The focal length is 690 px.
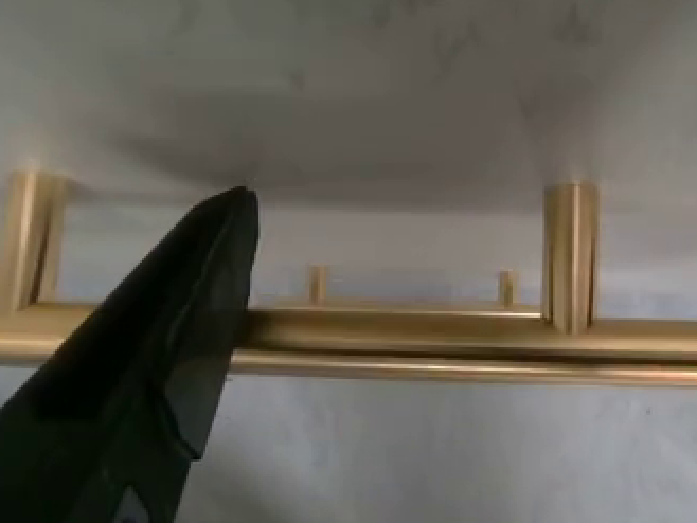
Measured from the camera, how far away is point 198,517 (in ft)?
1.843

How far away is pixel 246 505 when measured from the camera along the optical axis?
56.0cm

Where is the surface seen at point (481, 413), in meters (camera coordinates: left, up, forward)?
(-0.105, -0.119, 0.537)

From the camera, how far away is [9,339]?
13.3 cm

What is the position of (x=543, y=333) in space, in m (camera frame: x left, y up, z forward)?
(-0.034, -0.013, 0.118)

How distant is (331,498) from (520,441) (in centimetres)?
15.1

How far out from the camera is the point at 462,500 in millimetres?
532

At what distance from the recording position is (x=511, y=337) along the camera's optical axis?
11.8 cm

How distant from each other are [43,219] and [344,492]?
44.9 cm

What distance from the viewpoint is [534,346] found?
0.118m

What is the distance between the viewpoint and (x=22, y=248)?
142 mm

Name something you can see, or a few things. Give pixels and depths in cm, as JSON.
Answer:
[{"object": "handle bar", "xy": [289, 341], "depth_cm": 12.8}]

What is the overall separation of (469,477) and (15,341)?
45.4 cm

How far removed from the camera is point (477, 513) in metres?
0.529

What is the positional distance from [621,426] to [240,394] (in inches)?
11.75
